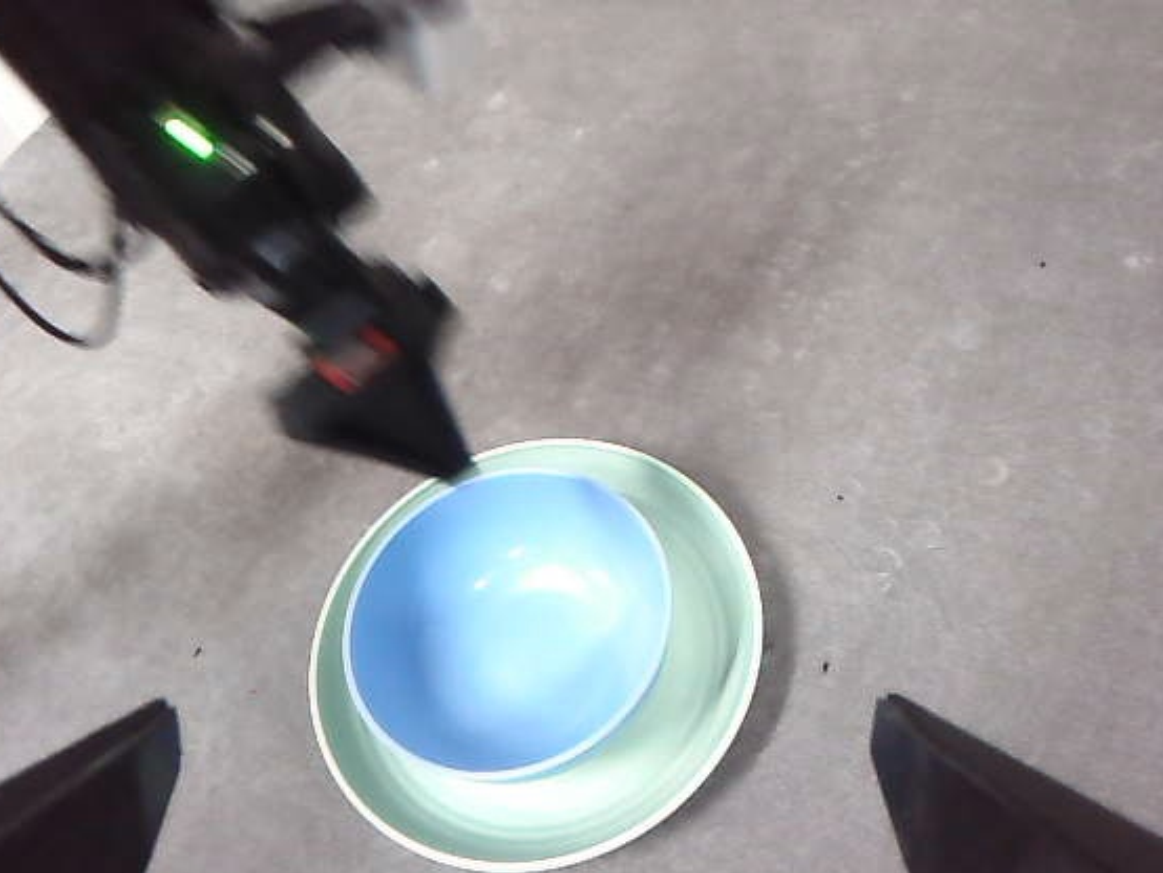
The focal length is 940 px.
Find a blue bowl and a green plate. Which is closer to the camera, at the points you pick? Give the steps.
Blue bowl: at (511, 613), depth ≈ 43.7 cm
Green plate: at (538, 823), depth ≈ 38.4 cm
Compare the depths: 38.4 < 43.7
Closer to the camera: green plate
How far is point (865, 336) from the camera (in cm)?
46.9
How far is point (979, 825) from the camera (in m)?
0.097
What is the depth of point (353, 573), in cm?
44.4
